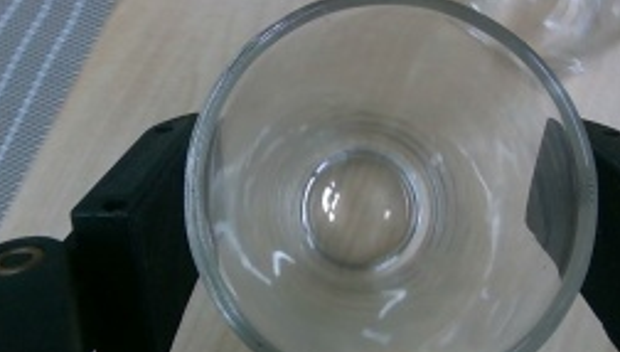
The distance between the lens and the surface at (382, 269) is 6.9 inches.
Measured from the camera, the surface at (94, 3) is 8.4 inches away.
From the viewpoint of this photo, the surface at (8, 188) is 8.2 inches away.
